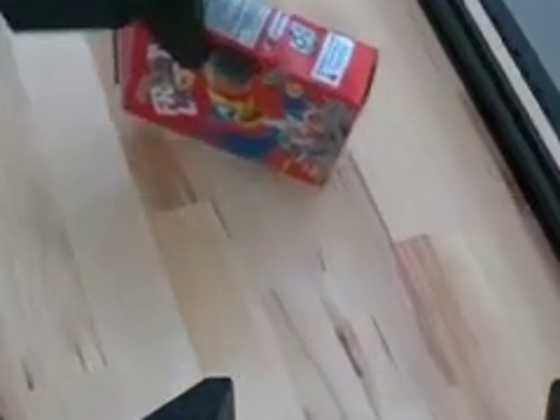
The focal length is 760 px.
Need depth of pixel [383, 24] from the camera.
1) 25.7 cm 2) 111.3 cm 3) 12.3 cm 4) 53.5 cm
-> 4
I need to know: is pixel [456, 285] over 28 cm from the camera?
1) Yes 2) No
-> 1
Need depth of pixel [85, 164] from the camera.
1) 45.0 cm 2) 27.5 cm
-> 1
Distance of pixel [148, 288] from the lens?
1) 20.1 cm 2) 41.5 cm
-> 2
the camera and pixel [131, 171] more than 90 cm apart?
1) No 2) Yes
-> 1
Depth of pixel [222, 215] from the viewer?
1) 179.1 cm 2) 22.1 cm 3) 44.4 cm 4) 89.2 cm
-> 3
